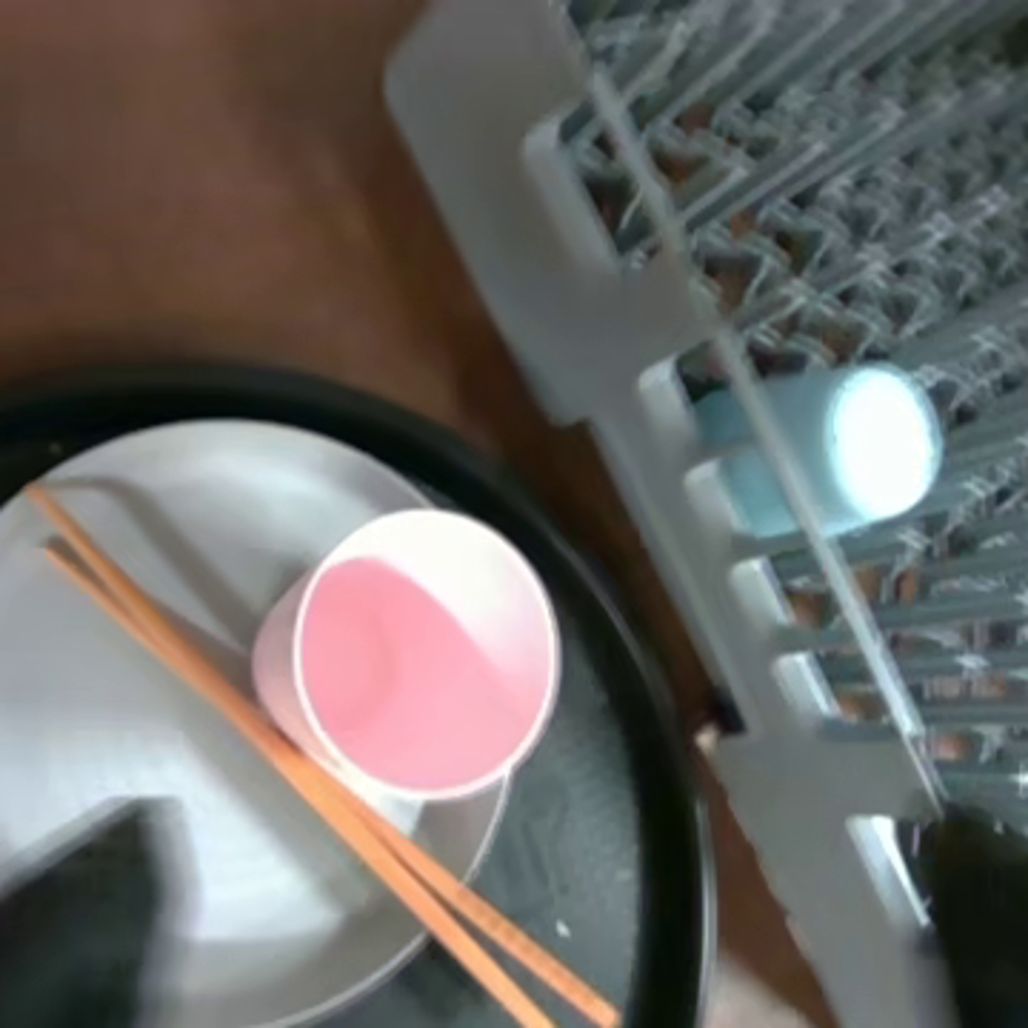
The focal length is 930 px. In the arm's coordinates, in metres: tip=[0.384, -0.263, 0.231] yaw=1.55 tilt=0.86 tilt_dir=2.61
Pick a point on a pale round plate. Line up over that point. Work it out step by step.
Pale round plate: pixel (44, 723)
Going straight down, the gripper lands at: (176, 788)
Error right in the picture ≈ -0.040 m
Error up in the picture ≈ 0.019 m
Picture right, in the arm's axes = (cos(yaw), sin(yaw)) = (cos(1.55), sin(1.55)) = (0.021, 1.000)
Picture up, in the arm's axes = (-sin(yaw), cos(yaw)) = (-1.000, 0.021)
Move = error right · picture right + error up · picture up = -0.040 · (0.021, 1.000) + 0.019 · (-1.000, 0.021) = (-0.020, -0.040) m
Target = tip + move = (0.384, -0.263) + (-0.020, -0.040) = (0.364, -0.303) m
Length of the move = √((-0.020)² + (-0.040)²) = 0.045 m
Lined up before moving (within 0.02 m)? 0.045 ≥ 0.02, so no
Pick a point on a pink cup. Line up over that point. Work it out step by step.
Pink cup: pixel (406, 661)
Going straight down, the gripper lands at: (176, 788)
Error right in the picture ≈ 0.058 m
Error up in the picture ≈ 0.040 m
Picture right, in the arm's axes = (cos(yaw), sin(yaw)) = (cos(1.55), sin(1.55)) = (0.021, 1.000)
Picture up, in the arm's axes = (-sin(yaw), cos(yaw)) = (-1.000, 0.021)
Move = error right · picture right + error up · picture up = 0.058 · (0.021, 1.000) + 0.040 · (-1.000, 0.021) = (-0.039, 0.059) m
Target = tip + move = (0.384, -0.263) + (-0.039, 0.059) = (0.345, -0.204) m
Length of the move = √((-0.039)² + 0.059²) = 0.071 m
Lined up before moving (within 0.02 m)? 0.071 ≥ 0.02, so no
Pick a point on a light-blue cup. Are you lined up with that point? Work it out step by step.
Light-blue cup: pixel (855, 412)
Going straight down, the gripper lands at: (176, 788)
Error right in the picture ≈ 0.199 m
Error up in the picture ≈ 0.133 m
Picture right, in the arm's axes = (cos(yaw), sin(yaw)) = (cos(1.55), sin(1.55)) = (0.021, 1.000)
Picture up, in the arm's axes = (-sin(yaw), cos(yaw)) = (-1.000, 0.021)
Move = error right · picture right + error up · picture up = 0.199 · (0.021, 1.000) + 0.133 · (-1.000, 0.021) = (-0.129, 0.202) m
Target = tip + move = (0.384, -0.263) + (-0.129, 0.202) = (0.255, -0.061) m
Length of the move = √((-0.129)² + 0.202²) = 0.240 m
Lined up (within 0.02 m)? 0.240 ≥ 0.02, so no
